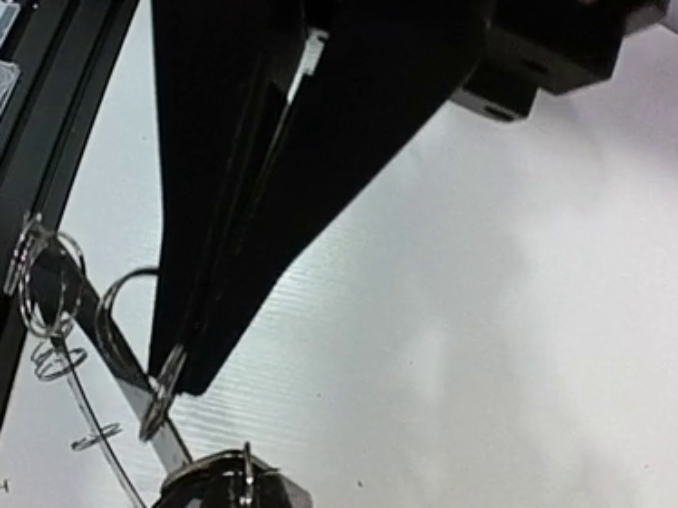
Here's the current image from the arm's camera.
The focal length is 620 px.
Operator: What's the z-distance of pixel 256,396 from the camera? I need it in centimetres. Round it.
Robot: 34 centimetres.
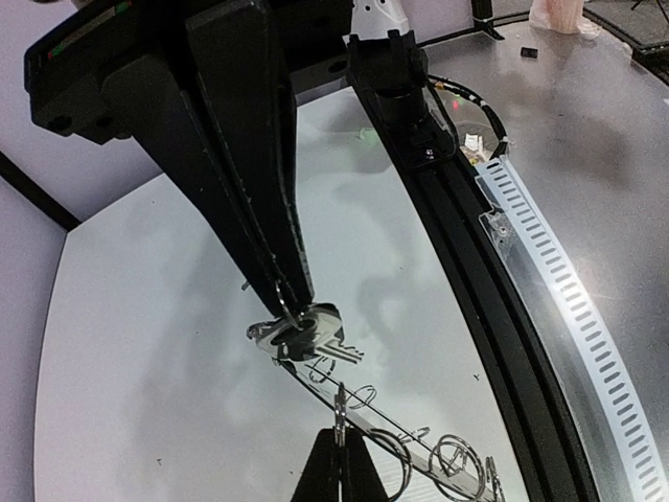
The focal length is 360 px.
Operator: What's the z-distance of pixel 153,154 from the camera? I need it in centimetres. Round it.
Robot: 8 centimetres.
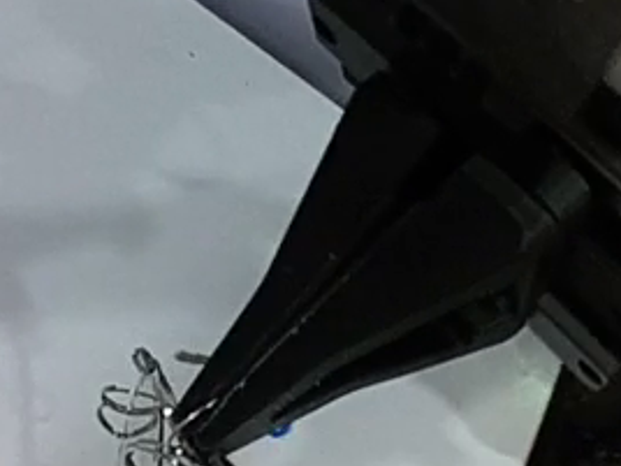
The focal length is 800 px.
Operator: What's the z-distance of pixel 279,332 from the camera? I need it in centimetres. Round it.
Robot: 14 centimetres.
